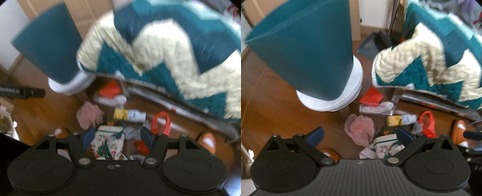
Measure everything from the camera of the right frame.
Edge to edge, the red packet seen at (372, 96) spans 3.5 inches.
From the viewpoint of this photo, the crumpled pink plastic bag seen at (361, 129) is 19.0 inches away.
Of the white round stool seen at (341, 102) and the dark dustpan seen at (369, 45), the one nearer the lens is the white round stool.
